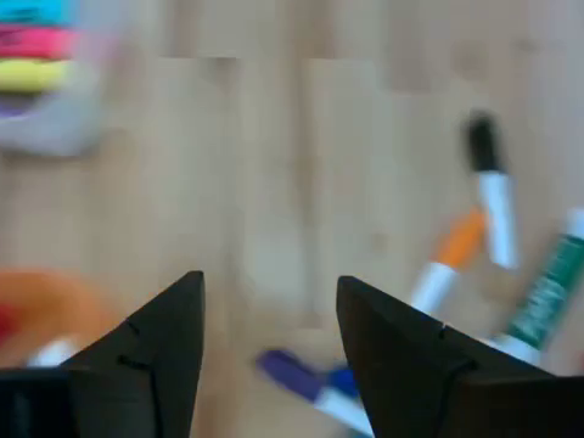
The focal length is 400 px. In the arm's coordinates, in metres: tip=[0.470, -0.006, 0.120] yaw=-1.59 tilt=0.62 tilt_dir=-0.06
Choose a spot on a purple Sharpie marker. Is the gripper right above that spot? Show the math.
Purple Sharpie marker: at (293, 376)
Where the gripper would land: (254, 311)
Error right in the image ≈ 0.020 m
Error up in the image ≈ -0.032 m
Image right, in the arm's axes = (cos(yaw), sin(yaw)) = (cos(-1.59), sin(-1.59)) = (-0.019, -1.000)
Image up, in the arm's axes = (-sin(yaw), cos(yaw)) = (1.000, -0.019)
Move = error right · image right + error up · image up = 0.020 · (-0.019, -1.000) + (-0.032) · (1.000, -0.019) = (-0.032, -0.019) m
New position = tip + move = (0.470, -0.006) + (-0.032, -0.019) = (0.438, -0.025) m
Distance to move = √((-0.032)² + (-0.019)²) = 0.037 m
Lined up (within 0.02 m)? 0.037 ≥ 0.02, so no
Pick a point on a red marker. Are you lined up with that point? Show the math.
Red marker: at (1, 40)
Where the gripper would land: (254, 311)
Error right in the image ≈ -0.137 m
Error up in the image ≈ 0.138 m
Image right, in the arm's axes = (cos(yaw), sin(yaw)) = (cos(-1.59), sin(-1.59)) = (-0.019, -1.000)
Image up, in the arm's axes = (-sin(yaw), cos(yaw)) = (1.000, -0.019)
Move = error right · image right + error up · image up = -0.137 · (-0.019, -1.000) + 0.138 · (1.000, -0.019) = (0.141, 0.134) m
New position = tip + move = (0.470, -0.006) + (0.141, 0.134) = (0.611, 0.128) m
Distance to move = √(0.141² + 0.134²) = 0.195 m
Lined up (within 0.02 m)? 0.195 ≥ 0.02, so no
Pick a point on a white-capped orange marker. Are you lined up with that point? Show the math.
White-capped orange marker: at (464, 241)
Where the gripper would land: (254, 311)
Error right in the image ≈ 0.111 m
Error up in the image ≈ 0.035 m
Image right, in the arm's axes = (cos(yaw), sin(yaw)) = (cos(-1.59), sin(-1.59)) = (-0.019, -1.000)
Image up, in the arm's axes = (-sin(yaw), cos(yaw)) = (1.000, -0.019)
Move = error right · image right + error up · image up = 0.111 · (-0.019, -1.000) + 0.035 · (1.000, -0.019) = (0.033, -0.112) m
New position = tip + move = (0.470, -0.006) + (0.033, -0.112) = (0.503, -0.118) m
Distance to move = √(0.033² + (-0.112)²) = 0.117 m
Lined up (within 0.02 m)? 0.117 ≥ 0.02, so no
